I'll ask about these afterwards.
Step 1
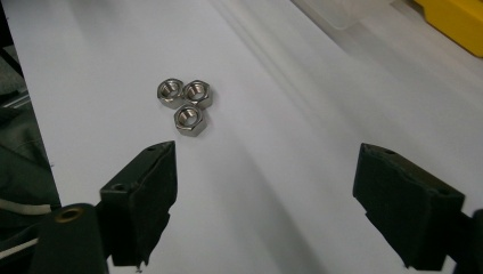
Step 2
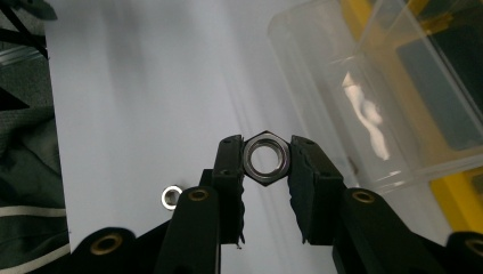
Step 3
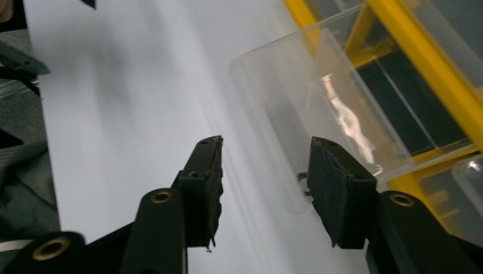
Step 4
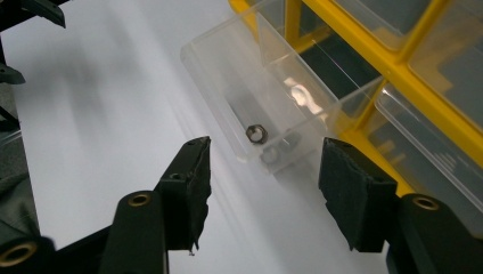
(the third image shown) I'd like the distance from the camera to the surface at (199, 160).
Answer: approximately 8.2 cm
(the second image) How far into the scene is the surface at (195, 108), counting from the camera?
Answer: approximately 25.4 cm
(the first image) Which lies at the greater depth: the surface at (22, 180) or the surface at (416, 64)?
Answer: the surface at (22, 180)
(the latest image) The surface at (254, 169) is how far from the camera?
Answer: approximately 26.7 cm
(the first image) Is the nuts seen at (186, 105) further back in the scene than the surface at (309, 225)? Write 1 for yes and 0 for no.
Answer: 1
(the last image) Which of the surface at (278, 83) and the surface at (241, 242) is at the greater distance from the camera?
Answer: the surface at (278, 83)
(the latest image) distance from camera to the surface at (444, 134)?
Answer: approximately 15.0 cm
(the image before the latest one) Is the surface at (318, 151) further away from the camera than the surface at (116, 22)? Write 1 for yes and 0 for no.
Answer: 0
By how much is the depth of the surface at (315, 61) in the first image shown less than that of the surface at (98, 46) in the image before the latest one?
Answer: 13.4 cm
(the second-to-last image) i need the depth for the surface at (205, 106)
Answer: approximately 28.7 cm
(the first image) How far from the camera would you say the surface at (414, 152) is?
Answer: approximately 16.4 cm
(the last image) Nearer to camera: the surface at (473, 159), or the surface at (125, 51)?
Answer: the surface at (473, 159)
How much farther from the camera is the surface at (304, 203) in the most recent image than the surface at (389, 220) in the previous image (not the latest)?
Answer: 18.4 cm
